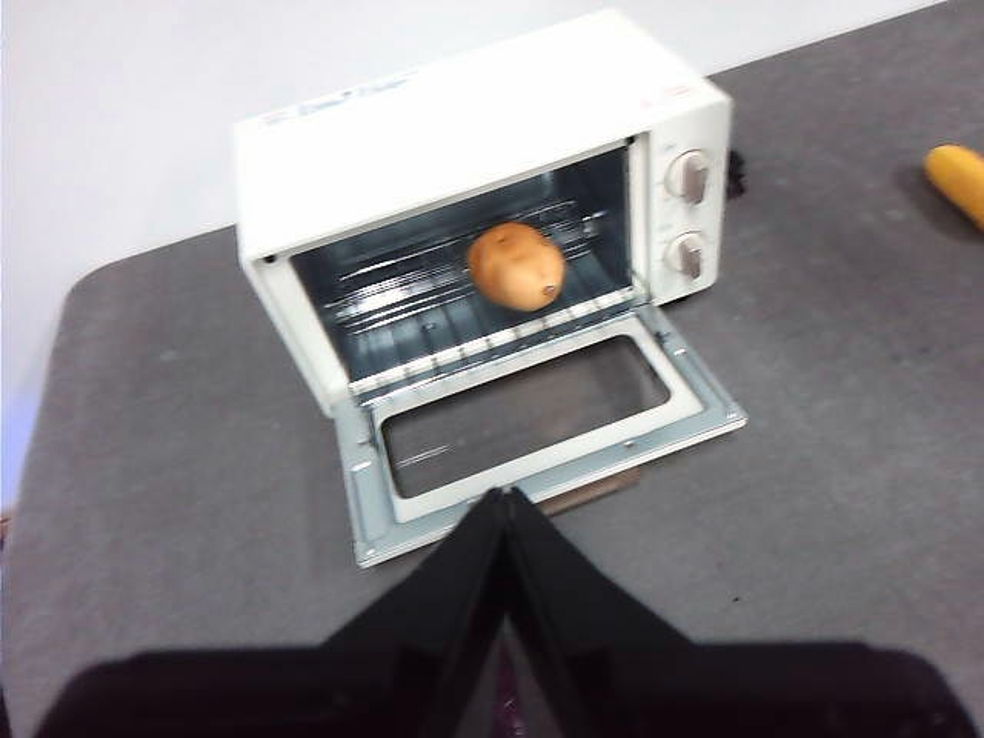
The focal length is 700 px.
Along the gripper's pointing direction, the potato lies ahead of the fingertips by 425 millimetres.
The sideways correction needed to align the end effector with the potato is 9 millimetres to the right.
